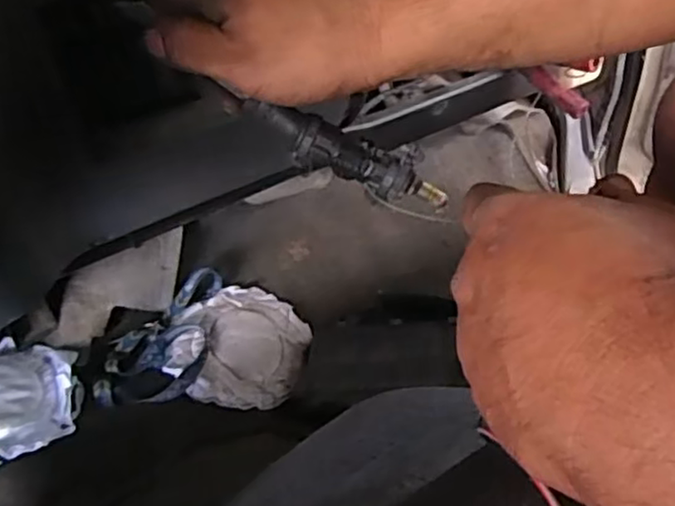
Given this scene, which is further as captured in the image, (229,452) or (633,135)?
(633,135)

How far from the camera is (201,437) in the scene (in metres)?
0.63

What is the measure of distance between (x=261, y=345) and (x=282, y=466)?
30.8 cm

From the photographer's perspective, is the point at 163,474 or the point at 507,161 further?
the point at 507,161

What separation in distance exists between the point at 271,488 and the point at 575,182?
2.300 ft

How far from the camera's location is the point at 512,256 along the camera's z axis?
0.691 feet

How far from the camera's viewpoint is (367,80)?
34.3 centimetres

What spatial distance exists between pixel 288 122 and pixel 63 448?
40.8cm

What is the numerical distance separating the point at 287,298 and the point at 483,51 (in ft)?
1.64

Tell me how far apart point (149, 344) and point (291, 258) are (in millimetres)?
202

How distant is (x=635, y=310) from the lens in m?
0.17

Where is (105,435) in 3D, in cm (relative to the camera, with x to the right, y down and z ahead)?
(-21.5, 17.0, 62.6)

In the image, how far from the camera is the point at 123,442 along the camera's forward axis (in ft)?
2.04

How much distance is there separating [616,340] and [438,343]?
51.1 cm

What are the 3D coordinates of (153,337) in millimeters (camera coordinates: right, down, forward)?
(-192, 89, 708)

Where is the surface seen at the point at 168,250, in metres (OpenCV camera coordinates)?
(-0.187, -0.002, 0.752)

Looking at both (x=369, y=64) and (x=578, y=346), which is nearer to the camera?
(x=578, y=346)

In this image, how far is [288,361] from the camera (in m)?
0.73

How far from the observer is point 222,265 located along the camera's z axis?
80.0 centimetres

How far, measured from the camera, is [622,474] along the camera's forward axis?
16.0 centimetres

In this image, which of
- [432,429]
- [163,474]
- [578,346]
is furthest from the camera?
[163,474]

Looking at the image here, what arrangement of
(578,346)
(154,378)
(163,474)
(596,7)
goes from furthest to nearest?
(154,378)
(163,474)
(596,7)
(578,346)

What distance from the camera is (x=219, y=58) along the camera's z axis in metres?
0.33
